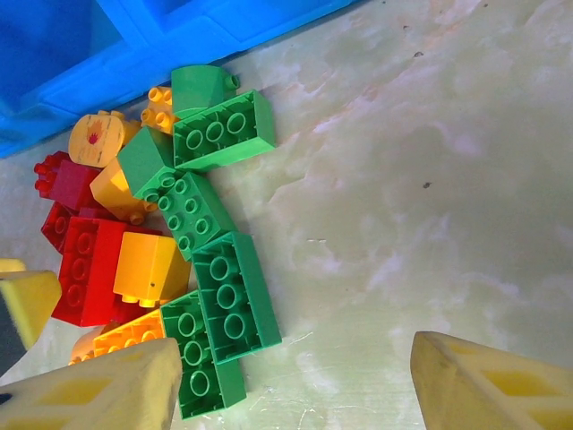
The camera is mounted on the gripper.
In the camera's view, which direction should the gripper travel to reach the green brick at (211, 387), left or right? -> left
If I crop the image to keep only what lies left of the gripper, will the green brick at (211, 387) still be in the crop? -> yes
